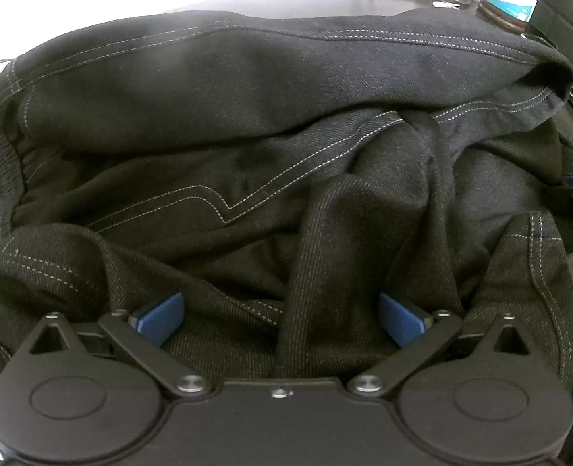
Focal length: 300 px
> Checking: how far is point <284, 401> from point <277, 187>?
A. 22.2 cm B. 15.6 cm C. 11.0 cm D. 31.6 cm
C.
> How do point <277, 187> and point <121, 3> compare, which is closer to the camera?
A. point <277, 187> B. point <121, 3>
A.
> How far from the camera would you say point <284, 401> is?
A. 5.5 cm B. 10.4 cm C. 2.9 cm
A.
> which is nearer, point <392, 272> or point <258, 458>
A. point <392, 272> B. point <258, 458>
B.
